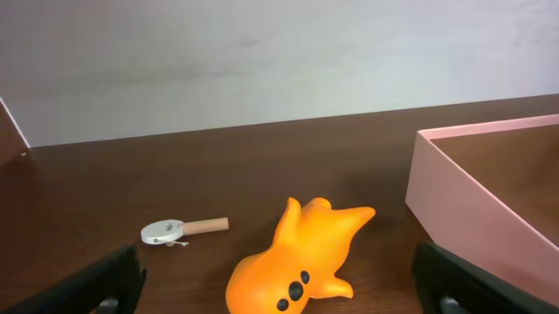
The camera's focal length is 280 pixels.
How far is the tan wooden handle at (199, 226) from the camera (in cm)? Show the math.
Real size ≈ 5.3 cm
Edges: (183, 229), (228, 223)
Size in pixels = sqrt((228 - 183)^2 + (229 - 223)^2) = 45 px
Depth = focal length * real size / size in pixels = 280 * 5.3 / 45 = 33.0 cm
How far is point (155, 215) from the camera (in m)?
0.387
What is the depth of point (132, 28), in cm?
52.0
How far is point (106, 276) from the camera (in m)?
0.077
